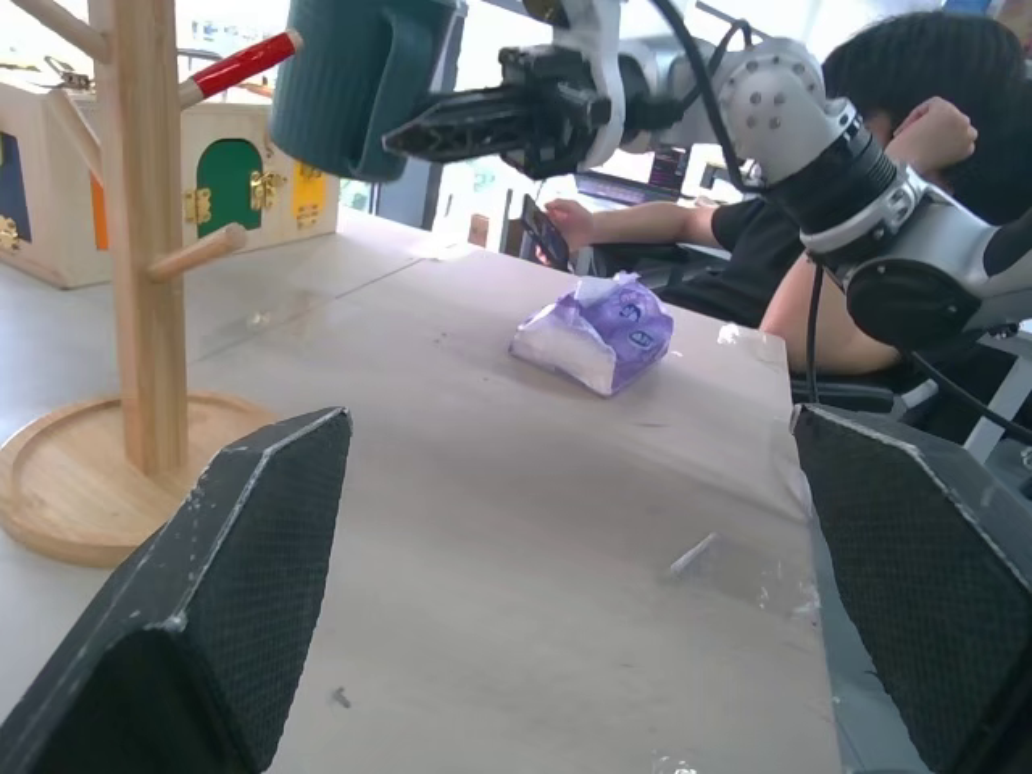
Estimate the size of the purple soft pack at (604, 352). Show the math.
True span ≈ 7.9 cm
Edges: (563, 297), (627, 383)
Span in pixels = √((627 - 563)² + (383 - 297)²) = 107 px
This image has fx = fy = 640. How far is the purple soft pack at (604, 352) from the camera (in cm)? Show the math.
Distance from the camera = focal length · true span / span in pixels = 640 · 7.9 / 107 = 47.3 cm
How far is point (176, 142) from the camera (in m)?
0.215
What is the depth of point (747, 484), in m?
0.383
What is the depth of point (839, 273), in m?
0.347
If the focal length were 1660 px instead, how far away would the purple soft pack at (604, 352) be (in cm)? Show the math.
Distance from the camera = focal length · true span / span in pixels = 1660 · 7.9 / 107 = 122.6 cm
